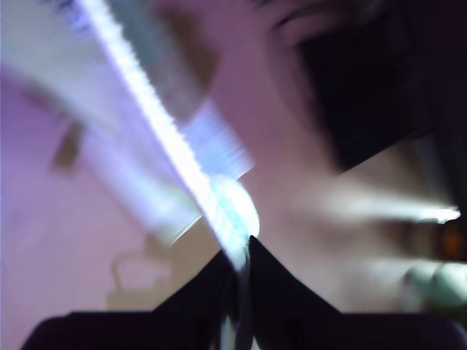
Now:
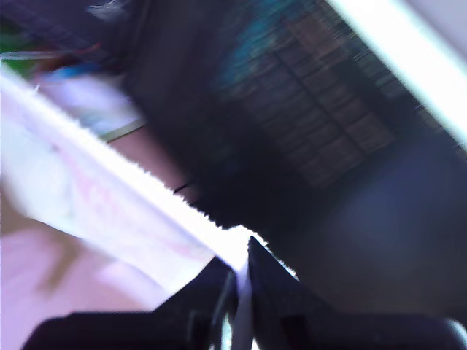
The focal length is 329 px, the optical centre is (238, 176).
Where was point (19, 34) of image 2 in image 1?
out of view
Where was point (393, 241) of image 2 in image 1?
out of view
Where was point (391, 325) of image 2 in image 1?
on the gripper
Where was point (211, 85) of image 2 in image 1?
out of view
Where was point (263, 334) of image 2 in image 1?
on the gripper
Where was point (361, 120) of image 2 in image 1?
out of view
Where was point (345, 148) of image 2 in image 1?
out of view
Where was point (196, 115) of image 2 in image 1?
out of view
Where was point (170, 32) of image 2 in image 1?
out of view
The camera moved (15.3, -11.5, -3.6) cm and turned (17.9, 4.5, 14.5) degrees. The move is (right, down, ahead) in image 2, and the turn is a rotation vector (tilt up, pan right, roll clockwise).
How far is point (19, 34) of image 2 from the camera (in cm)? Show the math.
In image 1: out of view, so can't triangulate
Estimated depth ≈ 50.6 cm
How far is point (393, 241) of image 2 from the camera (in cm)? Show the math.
In image 1: out of view, so can't triangulate
Estimated depth ≈ 30.6 cm
